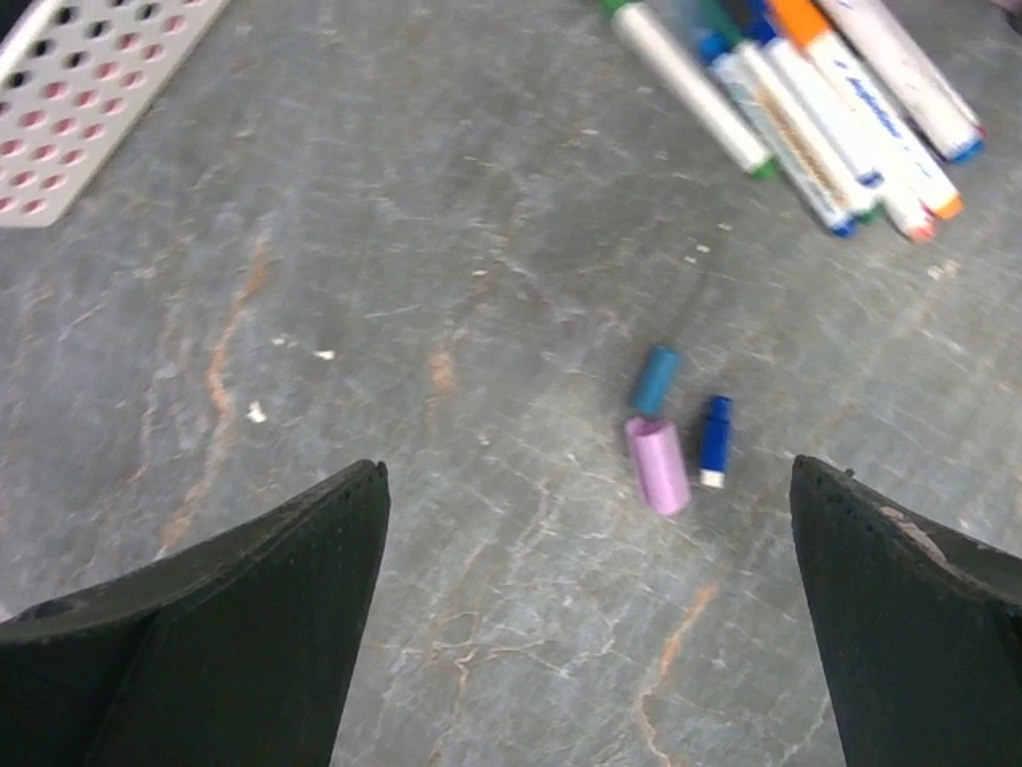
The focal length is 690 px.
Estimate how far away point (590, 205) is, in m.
0.311
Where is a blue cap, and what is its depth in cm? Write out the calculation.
Pixel: (661, 366)
Opposite edges: (641, 412), (668, 349)
Apparent size = √((668 - 641)² + (412 - 349)²) = 69 px
Physical size ≈ 3.2 cm
Depth = focal length × physical size / apparent size = 690 × 3.2 / 69 = 32.0 cm
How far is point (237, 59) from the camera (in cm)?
30.9
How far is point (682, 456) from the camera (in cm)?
32.9
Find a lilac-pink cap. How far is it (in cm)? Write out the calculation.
Pixel: (652, 435)
Opposite edges: (648, 421), (672, 515)
Apparent size = √((672 - 648)² + (515 - 421)²) = 97 px
Physical size ≈ 4.4 cm
Depth = focal length × physical size / apparent size = 690 × 4.4 / 97 = 31.3 cm
